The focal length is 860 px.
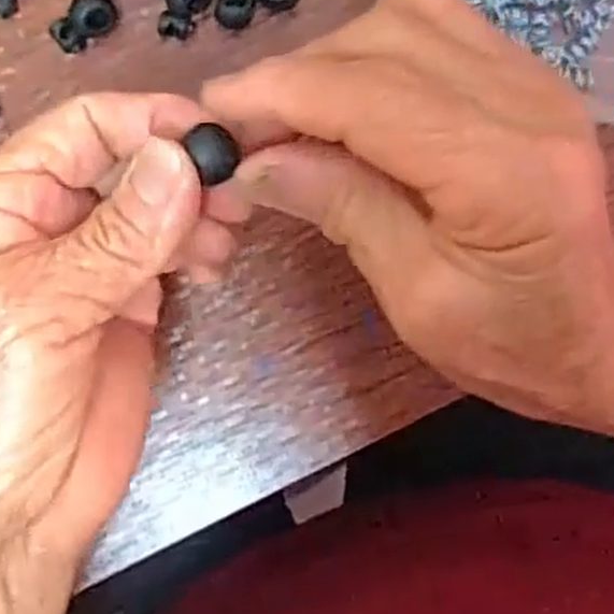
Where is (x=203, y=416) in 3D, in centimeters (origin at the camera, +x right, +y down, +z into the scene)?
(-3.5, 3.6, 31.3)

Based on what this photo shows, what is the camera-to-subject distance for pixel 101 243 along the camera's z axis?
0.207 metres

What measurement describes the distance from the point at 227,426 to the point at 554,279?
161mm

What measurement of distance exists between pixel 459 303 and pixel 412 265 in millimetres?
14

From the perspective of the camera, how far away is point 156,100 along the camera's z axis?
0.712 ft

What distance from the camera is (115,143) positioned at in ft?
0.727

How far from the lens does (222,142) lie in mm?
208

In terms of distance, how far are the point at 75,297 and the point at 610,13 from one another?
21.0 centimetres

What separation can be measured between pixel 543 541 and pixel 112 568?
0.162 meters

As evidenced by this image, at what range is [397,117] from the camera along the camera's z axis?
6.81 inches

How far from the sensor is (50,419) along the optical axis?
0.206 meters

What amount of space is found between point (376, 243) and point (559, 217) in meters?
0.045

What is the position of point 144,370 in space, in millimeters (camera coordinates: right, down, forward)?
(-45, 16, 251)

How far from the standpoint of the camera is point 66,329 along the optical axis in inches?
8.00

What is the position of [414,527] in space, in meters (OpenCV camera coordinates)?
(0.048, 0.093, 0.396)

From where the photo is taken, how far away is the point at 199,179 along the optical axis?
0.207 meters

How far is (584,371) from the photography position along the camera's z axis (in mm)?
200

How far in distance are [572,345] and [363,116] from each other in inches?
2.76
